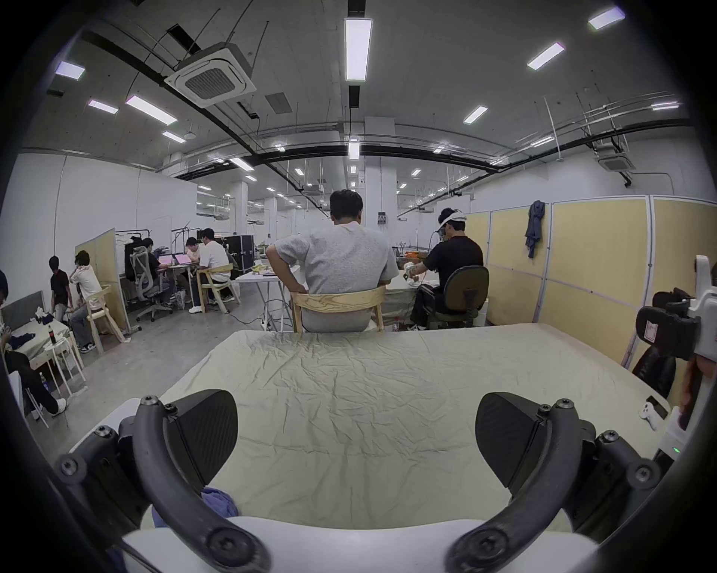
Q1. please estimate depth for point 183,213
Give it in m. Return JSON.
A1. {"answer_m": 4.35}

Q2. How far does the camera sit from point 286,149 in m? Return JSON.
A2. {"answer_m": 5.42}

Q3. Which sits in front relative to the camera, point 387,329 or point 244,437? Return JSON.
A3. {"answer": "point 244,437"}

